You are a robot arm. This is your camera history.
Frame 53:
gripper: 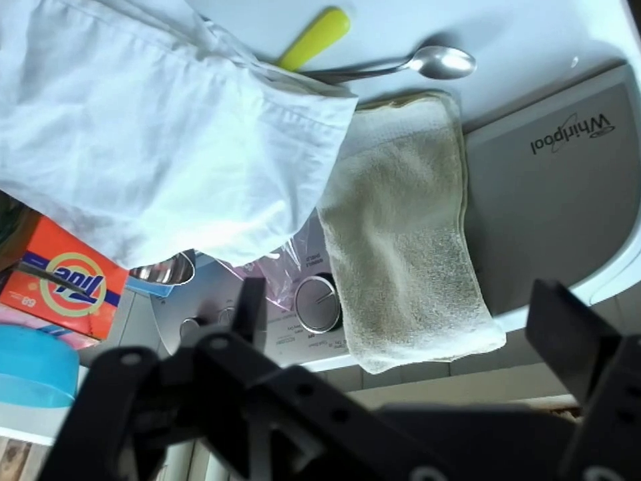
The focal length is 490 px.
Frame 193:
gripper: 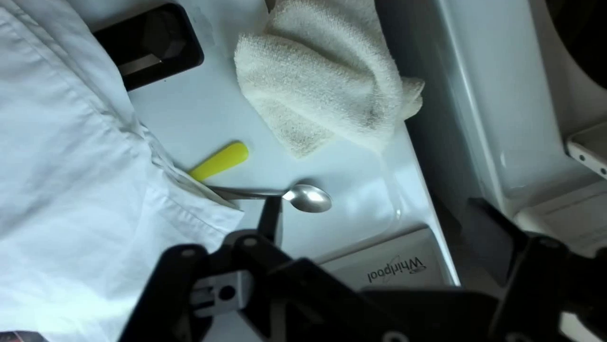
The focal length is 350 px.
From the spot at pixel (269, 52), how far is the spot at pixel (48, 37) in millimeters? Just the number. 169
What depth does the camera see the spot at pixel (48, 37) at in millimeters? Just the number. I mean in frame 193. 265
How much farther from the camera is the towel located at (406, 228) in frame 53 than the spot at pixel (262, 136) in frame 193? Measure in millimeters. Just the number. 113
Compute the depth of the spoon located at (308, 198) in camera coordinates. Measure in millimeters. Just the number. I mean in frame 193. 398
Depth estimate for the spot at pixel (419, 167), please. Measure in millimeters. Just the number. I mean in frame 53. 496
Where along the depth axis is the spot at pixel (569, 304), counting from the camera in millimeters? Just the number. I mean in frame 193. 112
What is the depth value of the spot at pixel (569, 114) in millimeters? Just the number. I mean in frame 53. 430
